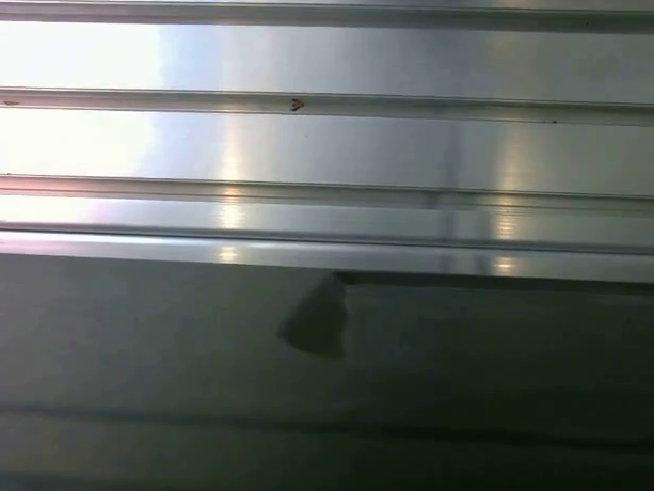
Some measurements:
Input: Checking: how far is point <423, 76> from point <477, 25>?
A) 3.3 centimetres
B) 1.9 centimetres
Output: A
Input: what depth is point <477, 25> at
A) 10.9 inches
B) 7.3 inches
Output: B
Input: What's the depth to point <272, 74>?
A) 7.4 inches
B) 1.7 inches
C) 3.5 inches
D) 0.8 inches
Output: A
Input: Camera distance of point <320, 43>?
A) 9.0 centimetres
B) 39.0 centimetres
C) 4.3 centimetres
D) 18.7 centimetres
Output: D
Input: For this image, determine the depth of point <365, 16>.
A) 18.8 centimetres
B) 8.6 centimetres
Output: A
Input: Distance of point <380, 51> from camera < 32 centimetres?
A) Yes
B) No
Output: A
